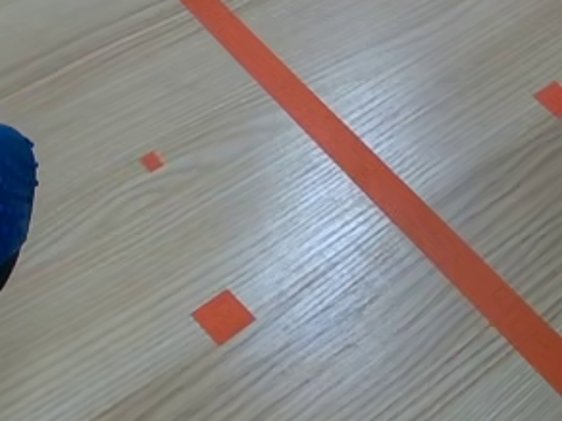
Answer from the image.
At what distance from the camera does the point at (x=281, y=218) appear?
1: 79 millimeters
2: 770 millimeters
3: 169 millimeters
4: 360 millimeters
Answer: 4
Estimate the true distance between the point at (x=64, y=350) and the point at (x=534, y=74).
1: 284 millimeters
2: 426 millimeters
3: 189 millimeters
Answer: 1
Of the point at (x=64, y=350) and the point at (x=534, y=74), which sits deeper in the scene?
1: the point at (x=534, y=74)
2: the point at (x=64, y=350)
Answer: 1
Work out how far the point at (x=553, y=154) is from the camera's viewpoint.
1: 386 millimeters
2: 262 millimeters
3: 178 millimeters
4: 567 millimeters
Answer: 1
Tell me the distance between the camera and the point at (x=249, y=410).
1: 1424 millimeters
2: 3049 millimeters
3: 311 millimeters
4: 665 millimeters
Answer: 3
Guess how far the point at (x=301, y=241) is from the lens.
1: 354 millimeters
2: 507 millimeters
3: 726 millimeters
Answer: 1
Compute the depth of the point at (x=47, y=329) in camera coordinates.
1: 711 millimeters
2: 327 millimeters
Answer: 2
